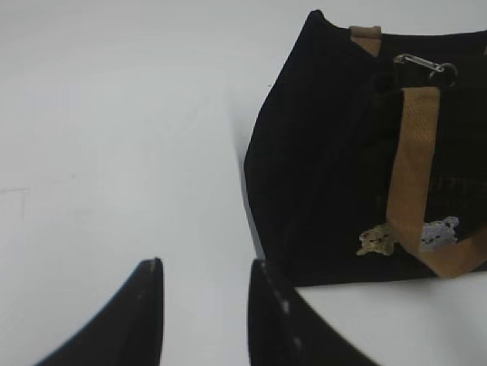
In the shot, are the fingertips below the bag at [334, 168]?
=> yes
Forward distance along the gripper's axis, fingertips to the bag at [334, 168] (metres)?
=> 0.08 metres
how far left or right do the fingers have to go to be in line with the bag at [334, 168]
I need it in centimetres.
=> 5 centimetres right
